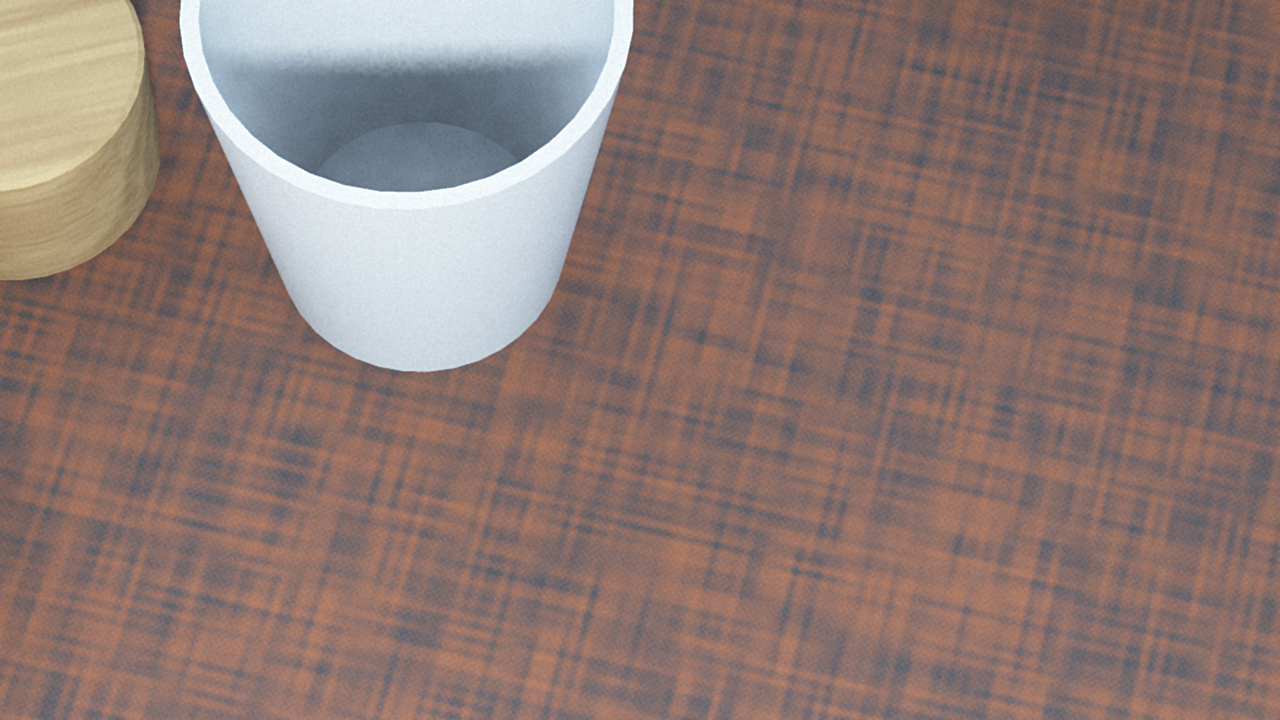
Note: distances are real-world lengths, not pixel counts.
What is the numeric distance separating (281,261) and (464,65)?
0.053 metres

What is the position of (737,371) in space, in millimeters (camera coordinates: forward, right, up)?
(740, 17, -2)

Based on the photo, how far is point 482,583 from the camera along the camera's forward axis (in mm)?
721

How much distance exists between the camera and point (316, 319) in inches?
28.83

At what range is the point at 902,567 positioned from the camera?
0.723 metres

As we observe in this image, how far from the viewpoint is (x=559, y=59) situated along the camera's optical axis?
0.718m

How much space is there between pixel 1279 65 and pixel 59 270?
0.228 metres

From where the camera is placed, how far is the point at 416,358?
732 millimetres

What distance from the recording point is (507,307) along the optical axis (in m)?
0.720

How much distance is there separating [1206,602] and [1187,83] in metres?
0.104

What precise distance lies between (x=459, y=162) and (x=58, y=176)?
7.7 cm

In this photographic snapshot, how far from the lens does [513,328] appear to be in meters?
0.735

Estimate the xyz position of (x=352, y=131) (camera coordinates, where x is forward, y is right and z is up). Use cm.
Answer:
(75.3, -5.2, 4.2)

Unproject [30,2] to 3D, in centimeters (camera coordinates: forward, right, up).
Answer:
(73.0, -10.8, 6.3)

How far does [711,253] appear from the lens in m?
0.750

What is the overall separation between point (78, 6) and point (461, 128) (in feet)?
0.244

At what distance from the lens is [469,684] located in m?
0.712

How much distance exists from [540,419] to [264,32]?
0.085m
